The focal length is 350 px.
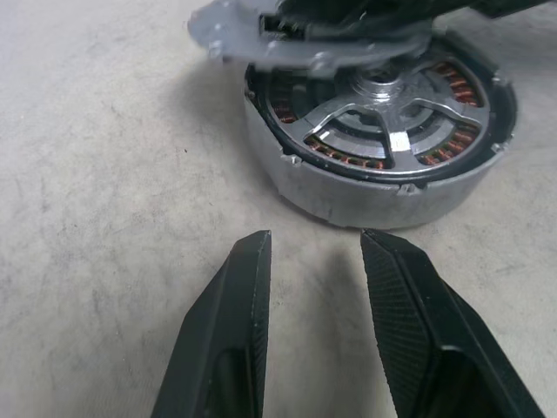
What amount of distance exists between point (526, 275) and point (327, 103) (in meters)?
0.082

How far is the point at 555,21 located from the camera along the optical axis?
19.3 cm

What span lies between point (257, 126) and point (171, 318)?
2.55 inches

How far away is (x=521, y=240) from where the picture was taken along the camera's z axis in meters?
0.112

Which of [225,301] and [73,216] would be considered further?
[73,216]

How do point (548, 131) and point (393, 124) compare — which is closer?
point (393, 124)

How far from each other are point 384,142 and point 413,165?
1.3 cm

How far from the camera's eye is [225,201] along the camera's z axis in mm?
122

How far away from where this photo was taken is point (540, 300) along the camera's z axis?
0.330ft

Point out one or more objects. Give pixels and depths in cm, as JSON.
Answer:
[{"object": "round grey copper-wound motor housing", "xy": [383, 148], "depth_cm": 10.4}, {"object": "silvery spoked rotor", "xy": [383, 121], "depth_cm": 10.7}]

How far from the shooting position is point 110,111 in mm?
153

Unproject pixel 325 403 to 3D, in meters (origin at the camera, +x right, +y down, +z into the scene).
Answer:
(0.012, 0.048, 0.085)

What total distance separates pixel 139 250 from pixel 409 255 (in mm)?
82

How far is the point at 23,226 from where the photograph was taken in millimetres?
118

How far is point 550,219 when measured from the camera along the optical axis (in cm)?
11.7

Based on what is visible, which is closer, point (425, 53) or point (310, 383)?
point (310, 383)

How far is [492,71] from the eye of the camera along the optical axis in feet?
0.371

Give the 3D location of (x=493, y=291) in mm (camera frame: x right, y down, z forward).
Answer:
(65, 24, 102)
